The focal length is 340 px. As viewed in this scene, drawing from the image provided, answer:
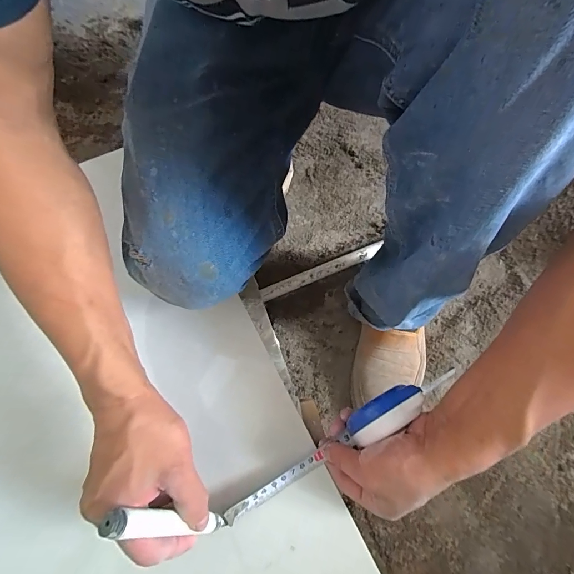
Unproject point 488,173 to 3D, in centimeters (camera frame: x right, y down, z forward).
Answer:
(10.6, -6.0, 18.1)

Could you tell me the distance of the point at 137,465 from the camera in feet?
0.76

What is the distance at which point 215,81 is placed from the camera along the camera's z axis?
0.901ft

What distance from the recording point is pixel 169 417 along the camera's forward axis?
0.26 meters

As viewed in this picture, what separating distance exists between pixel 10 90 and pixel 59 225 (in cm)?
8.5

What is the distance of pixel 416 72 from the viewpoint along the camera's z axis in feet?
0.58

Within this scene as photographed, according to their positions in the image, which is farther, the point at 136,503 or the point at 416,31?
the point at 136,503

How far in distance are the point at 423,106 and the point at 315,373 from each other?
15.03 inches

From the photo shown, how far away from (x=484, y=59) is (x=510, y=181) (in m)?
0.06

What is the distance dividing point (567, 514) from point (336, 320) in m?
0.36

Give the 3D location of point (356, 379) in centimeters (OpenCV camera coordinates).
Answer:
(9.4, 12.5, 46.4)

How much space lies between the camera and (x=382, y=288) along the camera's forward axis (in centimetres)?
35.0

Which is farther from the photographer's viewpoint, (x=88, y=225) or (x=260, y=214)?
(x=260, y=214)

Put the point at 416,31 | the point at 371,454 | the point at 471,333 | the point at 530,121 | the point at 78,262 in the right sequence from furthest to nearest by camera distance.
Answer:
the point at 471,333 > the point at 371,454 > the point at 78,262 > the point at 416,31 > the point at 530,121

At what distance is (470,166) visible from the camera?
189mm

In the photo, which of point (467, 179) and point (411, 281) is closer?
point (467, 179)

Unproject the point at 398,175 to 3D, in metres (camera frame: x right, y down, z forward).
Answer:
(0.082, -0.082, 0.253)

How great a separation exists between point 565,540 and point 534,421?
31.5cm

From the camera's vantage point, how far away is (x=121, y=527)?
0.661ft

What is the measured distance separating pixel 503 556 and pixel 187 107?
57.4cm

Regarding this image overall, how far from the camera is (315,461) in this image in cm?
32.7

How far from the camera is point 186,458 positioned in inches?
9.88

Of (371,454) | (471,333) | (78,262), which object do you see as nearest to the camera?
(78,262)
